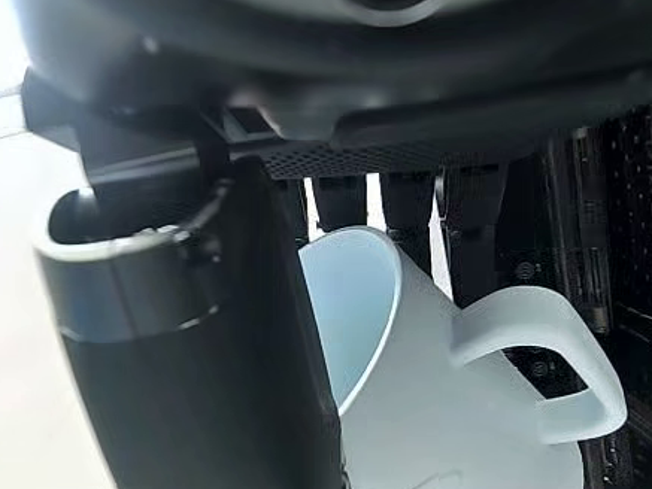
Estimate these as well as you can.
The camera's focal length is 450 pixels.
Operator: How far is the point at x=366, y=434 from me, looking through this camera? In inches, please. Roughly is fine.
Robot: 4
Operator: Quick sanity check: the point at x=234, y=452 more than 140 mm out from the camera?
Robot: No
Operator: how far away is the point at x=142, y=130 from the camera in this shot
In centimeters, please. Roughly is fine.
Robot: 6
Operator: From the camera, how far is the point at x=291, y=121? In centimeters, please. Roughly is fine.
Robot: 6
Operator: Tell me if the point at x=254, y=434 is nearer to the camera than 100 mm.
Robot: Yes
